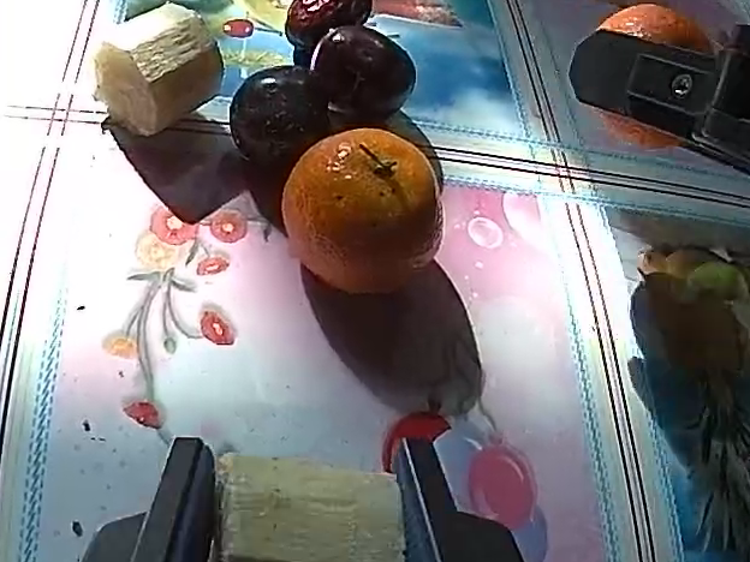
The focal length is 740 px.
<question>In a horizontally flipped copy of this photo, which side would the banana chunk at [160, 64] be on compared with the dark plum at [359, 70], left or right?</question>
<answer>right</answer>
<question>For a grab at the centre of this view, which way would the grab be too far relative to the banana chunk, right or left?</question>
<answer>right</answer>
